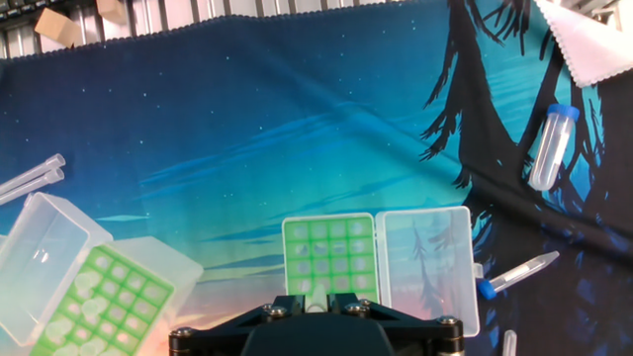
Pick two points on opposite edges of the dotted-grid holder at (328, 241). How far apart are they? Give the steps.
True span: about 8.5 cm
Edges: (284, 262), (374, 257)
Span in pixels = sqrt((374 - 284)^2 + (262 - 257)^2) = 90 px
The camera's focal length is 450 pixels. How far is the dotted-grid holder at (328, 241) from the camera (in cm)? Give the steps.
Depth = focal length * true span / span in pixels = 450 * 8.5 / 90 = 42.5 cm
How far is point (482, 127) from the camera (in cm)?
55.8
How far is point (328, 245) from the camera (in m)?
0.421
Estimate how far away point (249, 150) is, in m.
0.556
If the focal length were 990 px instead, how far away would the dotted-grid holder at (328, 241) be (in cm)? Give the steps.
Depth = focal length * true span / span in pixels = 990 * 8.5 / 90 = 93.5 cm
